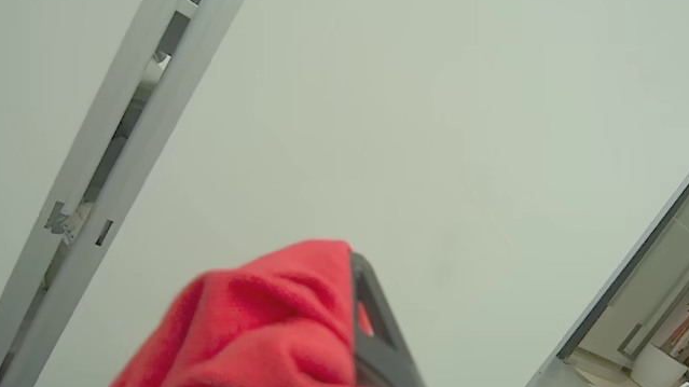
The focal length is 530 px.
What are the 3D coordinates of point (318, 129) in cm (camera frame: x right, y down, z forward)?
(-3.4, -8.1, 69.0)

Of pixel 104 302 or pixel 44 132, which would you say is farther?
pixel 104 302

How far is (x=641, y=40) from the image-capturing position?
898 millimetres

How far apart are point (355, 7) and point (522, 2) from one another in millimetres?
256

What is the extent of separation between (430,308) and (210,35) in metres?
0.594

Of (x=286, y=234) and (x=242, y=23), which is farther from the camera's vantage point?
(x=286, y=234)

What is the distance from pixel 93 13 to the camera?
0.520 m

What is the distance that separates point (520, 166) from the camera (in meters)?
0.889

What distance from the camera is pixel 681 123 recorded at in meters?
1.058

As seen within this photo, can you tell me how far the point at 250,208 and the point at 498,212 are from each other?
0.446 metres

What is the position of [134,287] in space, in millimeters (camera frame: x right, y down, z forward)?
(-267, 120, 652)

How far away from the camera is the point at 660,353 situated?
4264 mm

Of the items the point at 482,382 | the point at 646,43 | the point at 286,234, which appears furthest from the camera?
the point at 482,382

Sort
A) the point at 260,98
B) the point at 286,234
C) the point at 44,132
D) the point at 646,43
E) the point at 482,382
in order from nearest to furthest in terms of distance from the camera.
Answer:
the point at 44,132 < the point at 260,98 < the point at 286,234 < the point at 646,43 < the point at 482,382

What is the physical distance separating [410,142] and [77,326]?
1.665ft

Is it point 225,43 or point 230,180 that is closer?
point 225,43

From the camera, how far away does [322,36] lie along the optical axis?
0.640 metres

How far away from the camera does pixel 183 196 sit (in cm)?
63.9

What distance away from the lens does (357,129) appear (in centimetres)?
71.7

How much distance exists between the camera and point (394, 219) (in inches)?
31.88

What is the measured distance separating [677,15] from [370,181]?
0.613m

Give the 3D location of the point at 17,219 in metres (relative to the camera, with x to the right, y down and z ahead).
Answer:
(-0.359, 0.028, 0.557)

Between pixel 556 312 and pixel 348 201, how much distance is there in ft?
2.058
